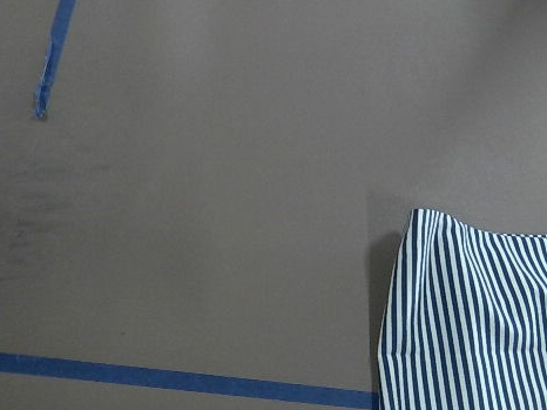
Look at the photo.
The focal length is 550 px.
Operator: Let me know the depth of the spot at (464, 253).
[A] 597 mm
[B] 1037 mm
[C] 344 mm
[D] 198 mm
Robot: C
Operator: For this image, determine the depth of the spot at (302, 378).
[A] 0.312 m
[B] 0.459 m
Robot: A
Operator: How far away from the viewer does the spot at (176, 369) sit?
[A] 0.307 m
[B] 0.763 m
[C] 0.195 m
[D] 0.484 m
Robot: A
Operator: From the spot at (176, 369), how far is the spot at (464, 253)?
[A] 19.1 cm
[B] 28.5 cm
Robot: A
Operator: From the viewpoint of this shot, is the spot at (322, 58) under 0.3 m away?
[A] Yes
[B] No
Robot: B
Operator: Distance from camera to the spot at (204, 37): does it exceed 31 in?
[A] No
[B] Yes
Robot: A
